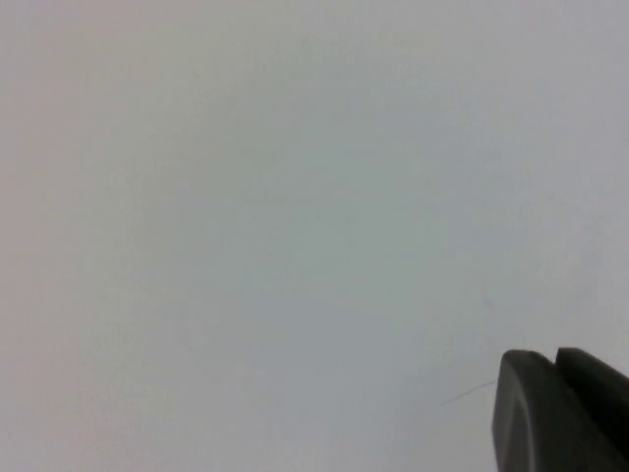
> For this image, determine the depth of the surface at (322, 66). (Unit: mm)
approx. 301mm
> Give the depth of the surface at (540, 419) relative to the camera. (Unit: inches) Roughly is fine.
approx. 3in
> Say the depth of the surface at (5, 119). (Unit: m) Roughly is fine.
approx. 0.31m
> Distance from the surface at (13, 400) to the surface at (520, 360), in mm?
approx. 282mm
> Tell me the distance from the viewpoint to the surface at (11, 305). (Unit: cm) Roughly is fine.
approx. 30cm
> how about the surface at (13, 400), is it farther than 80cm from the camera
no
